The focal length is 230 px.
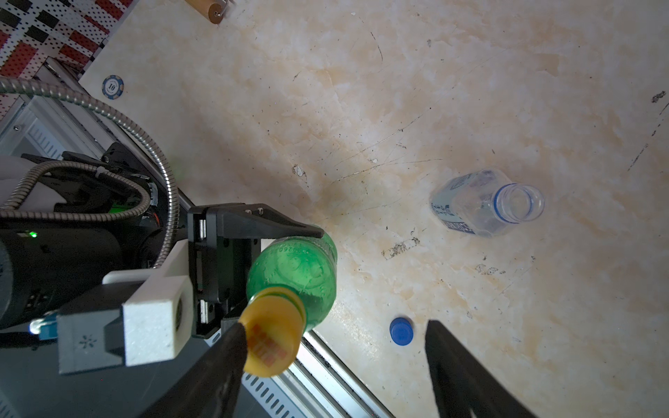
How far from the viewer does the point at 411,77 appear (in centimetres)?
35.8

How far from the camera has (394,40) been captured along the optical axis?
1.191 ft

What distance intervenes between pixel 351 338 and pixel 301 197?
21.2 centimetres

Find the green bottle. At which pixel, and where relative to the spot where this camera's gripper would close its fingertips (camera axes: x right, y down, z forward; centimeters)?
(301, 267), offset (-2.4, -1.3, 5.9)

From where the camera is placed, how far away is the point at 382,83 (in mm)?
362

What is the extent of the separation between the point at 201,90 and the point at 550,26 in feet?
1.788

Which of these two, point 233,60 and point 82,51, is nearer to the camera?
point 233,60

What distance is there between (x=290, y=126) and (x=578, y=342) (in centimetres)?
50.1

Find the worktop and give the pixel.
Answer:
(362, 109)

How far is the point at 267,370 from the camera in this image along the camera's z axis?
101 mm

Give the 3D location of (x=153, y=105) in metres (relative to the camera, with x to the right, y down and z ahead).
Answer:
(-0.315, -0.161, 0.402)

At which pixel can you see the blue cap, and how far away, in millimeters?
[401, 330], 332 millimeters

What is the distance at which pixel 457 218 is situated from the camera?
252mm

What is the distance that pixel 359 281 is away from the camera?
353 millimetres

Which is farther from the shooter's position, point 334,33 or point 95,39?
point 95,39

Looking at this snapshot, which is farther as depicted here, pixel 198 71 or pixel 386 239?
pixel 198 71

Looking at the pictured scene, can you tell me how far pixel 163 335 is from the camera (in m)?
0.120

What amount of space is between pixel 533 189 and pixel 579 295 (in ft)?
0.819

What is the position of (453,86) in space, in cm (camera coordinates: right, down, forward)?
(17.4, -16.7, 35.1)

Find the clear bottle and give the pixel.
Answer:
(484, 202)

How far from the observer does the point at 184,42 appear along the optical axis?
401mm
